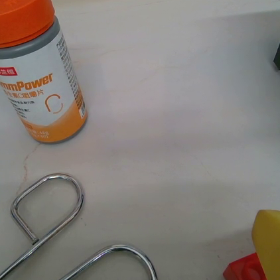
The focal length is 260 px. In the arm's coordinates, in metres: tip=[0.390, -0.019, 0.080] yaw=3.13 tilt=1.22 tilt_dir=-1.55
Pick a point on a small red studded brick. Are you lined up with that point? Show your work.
Small red studded brick: pixel (242, 275)
Going straight down, the gripper lands at: (135, 276)
Offset right in the image ≈ 0.050 m
Offset up in the image ≈ -0.007 m
Image right, in the arm's axes = (cos(yaw), sin(yaw)) = (cos(3.13), sin(3.13)) = (-1.000, 0.012)
Image up, in the arm's axes = (-sin(yaw), cos(yaw)) = (-0.012, -1.000)
Move = offset right · image right + offset up · image up = 0.050 · (-1.000, 0.012) + (-0.007) · (-0.012, -1.000) = (-0.050, 0.008) m
Target = tip + move = (0.390, -0.019) + (-0.050, 0.008) = (0.340, -0.011) m
Distance to move = √((-0.050)² + 0.008²) = 0.051 m
Lined up (within 0.02 m)? 0.051 ≥ 0.02, so no
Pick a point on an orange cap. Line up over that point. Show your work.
Orange cap: pixel (9, 15)
Going straight down, the gripper lands at: (135, 276)
Offset right in the image ≈ -0.053 m
Offset up in the image ≈ 0.096 m
Image right, in the arm's axes = (cos(yaw), sin(yaw)) = (cos(3.13), sin(3.13)) = (-1.000, 0.012)
Image up, in the arm's axes = (-sin(yaw), cos(yaw)) = (-0.012, -1.000)
Move = offset right · image right + offset up · image up = -0.053 · (-1.000, 0.012) + 0.096 · (-0.012, -1.000) = (0.052, -0.097) m
Target = tip + move = (0.390, -0.019) + (0.052, -0.097) = (0.442, -0.116) m
Distance to move = √(0.052² + (-0.097)²) = 0.110 m
Already lined up (within 0.02 m)? 0.110 ≥ 0.02, so no
